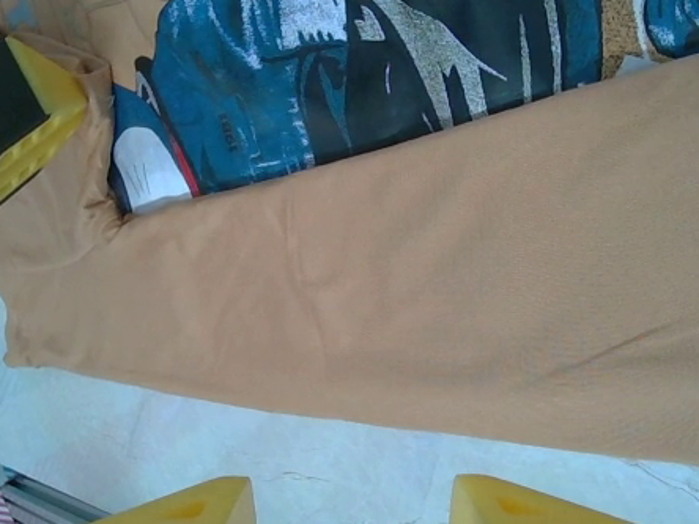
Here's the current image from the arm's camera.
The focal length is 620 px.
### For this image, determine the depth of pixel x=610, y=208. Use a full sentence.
The scene depth at pixel x=610, y=208 is 16.9 cm.

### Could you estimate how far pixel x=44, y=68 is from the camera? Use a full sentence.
The distance from the camera to pixel x=44, y=68 is 25.6 cm.

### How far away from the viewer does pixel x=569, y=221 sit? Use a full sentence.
From the lens, pixel x=569, y=221 is about 17.7 cm away.

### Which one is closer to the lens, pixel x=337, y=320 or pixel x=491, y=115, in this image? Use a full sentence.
Of the two, pixel x=337, y=320 and pixel x=491, y=115, the one nearest the camera is pixel x=491, y=115.

